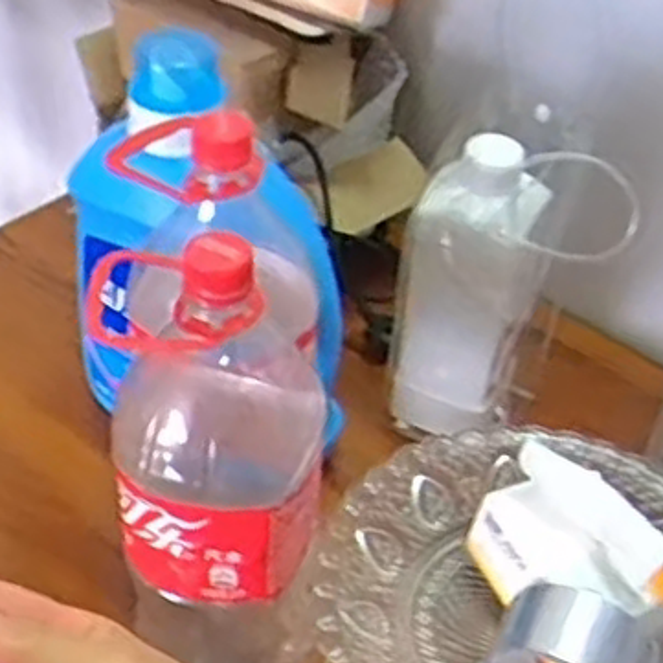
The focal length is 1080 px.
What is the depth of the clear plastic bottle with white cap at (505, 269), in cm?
76.9
